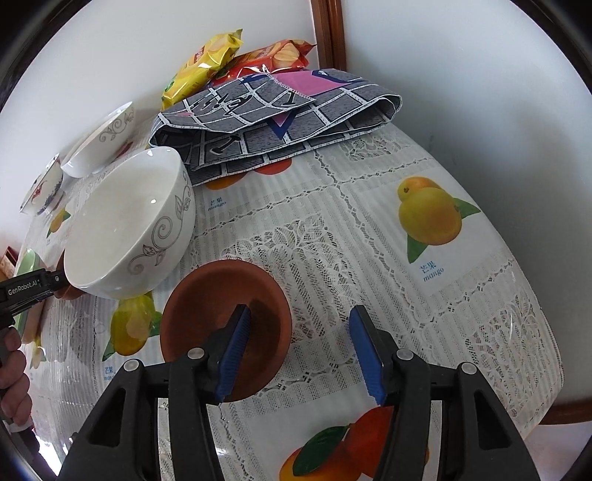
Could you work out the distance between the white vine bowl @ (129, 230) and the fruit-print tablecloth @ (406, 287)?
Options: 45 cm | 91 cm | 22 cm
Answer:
22 cm
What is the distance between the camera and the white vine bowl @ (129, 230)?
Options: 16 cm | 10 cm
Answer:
16 cm
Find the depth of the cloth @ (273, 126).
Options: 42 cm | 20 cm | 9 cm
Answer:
20 cm
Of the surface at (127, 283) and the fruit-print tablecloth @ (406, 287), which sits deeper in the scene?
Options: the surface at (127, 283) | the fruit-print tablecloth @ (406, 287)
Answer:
the fruit-print tablecloth @ (406, 287)
